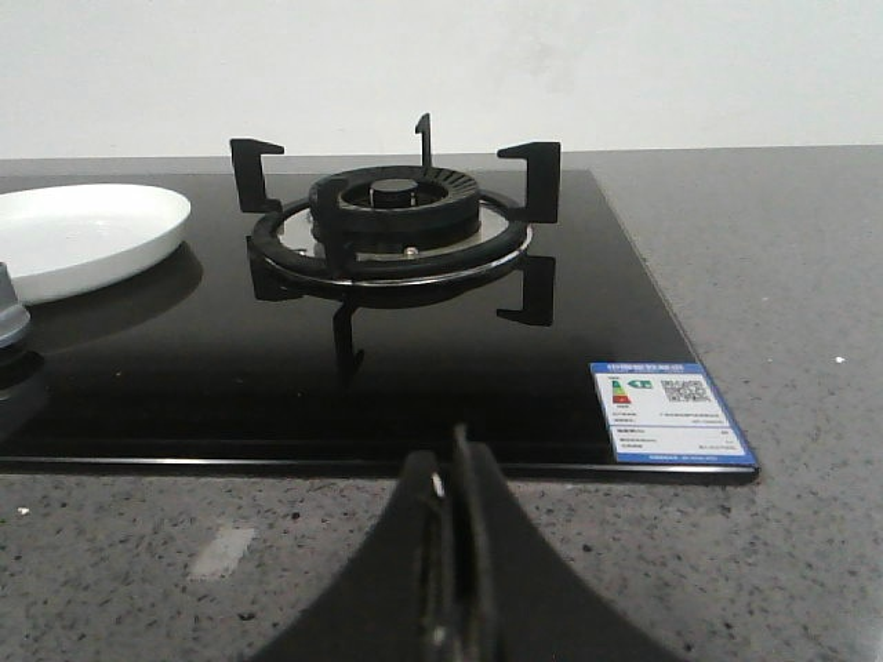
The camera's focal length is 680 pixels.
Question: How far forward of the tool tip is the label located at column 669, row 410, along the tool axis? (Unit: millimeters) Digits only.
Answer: 128

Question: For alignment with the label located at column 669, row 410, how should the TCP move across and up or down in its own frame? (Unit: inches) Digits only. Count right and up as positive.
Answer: [3.2, -2.0]

